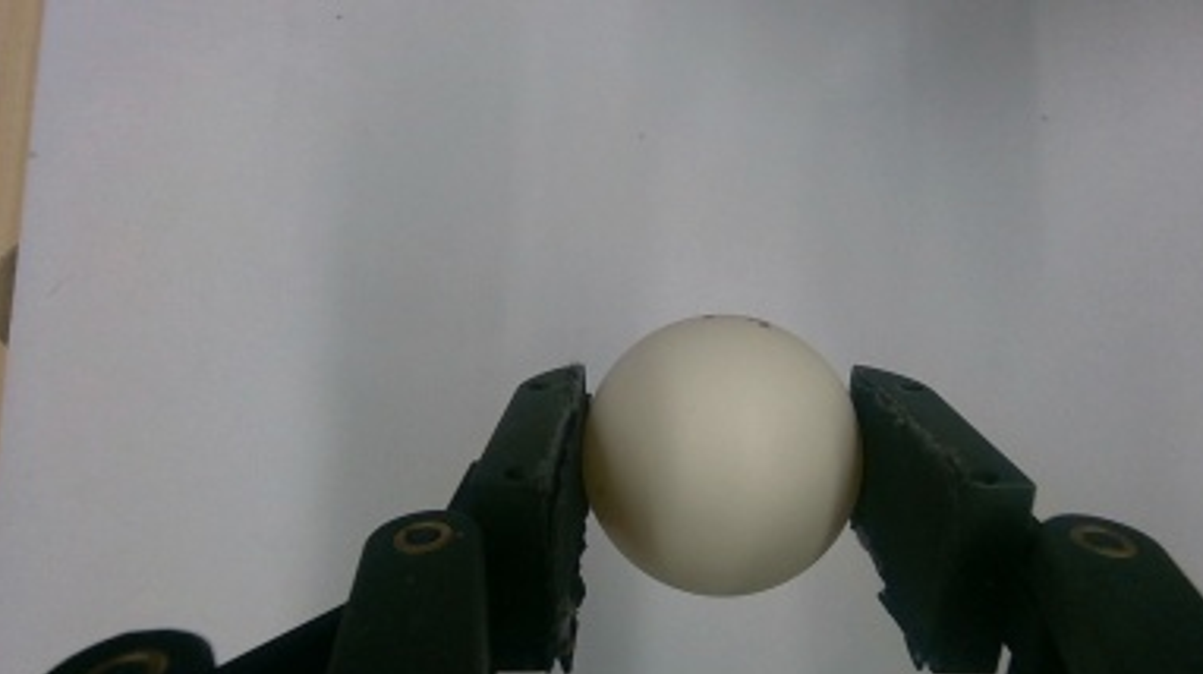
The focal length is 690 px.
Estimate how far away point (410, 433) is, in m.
0.240
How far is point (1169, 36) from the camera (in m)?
0.225
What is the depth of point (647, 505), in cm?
7.8
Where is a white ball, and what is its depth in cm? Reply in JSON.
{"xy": [719, 433], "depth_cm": 7.6}
